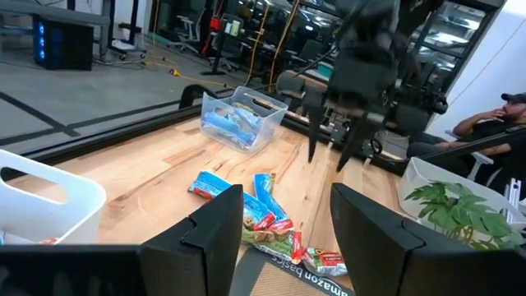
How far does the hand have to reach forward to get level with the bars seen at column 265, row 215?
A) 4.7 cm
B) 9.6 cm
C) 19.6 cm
C
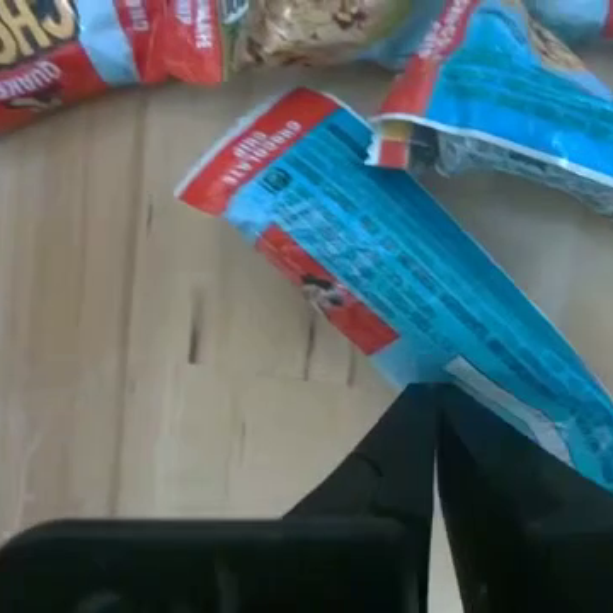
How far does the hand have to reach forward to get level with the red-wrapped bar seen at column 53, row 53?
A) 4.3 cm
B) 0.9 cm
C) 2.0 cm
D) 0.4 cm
C
